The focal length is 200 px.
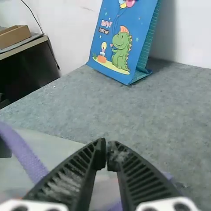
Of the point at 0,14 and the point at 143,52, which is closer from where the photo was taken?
the point at 143,52

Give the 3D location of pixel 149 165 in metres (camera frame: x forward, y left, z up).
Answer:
(0.099, -0.022, -0.031)

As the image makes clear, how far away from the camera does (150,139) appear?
32.6 centimetres

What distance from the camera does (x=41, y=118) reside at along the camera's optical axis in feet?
1.508

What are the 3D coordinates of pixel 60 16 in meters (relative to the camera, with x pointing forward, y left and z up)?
(0.844, 0.184, 0.369)

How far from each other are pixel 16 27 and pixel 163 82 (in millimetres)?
1093

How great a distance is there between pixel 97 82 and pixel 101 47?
9.5 centimetres

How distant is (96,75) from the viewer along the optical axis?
0.556 metres

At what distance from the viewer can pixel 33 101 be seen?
529 mm

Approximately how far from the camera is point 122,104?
1.388 ft

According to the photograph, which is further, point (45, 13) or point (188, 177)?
point (45, 13)

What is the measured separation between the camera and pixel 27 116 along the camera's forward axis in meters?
0.480

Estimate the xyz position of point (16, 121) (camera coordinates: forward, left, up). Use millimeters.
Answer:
(480, 206, -36)

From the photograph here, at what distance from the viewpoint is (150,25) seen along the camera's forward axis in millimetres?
421

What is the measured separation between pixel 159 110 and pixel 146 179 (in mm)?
297

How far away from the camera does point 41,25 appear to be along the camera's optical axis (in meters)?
1.051

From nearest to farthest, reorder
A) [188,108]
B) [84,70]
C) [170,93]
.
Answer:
[188,108] < [170,93] < [84,70]

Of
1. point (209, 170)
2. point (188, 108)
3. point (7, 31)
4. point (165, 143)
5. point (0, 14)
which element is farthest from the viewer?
point (0, 14)

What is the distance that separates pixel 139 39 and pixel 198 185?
1.051 ft

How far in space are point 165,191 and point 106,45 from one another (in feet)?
1.576

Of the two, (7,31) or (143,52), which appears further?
(7,31)

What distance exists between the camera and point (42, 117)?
46.2 cm

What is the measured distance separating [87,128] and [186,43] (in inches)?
11.91
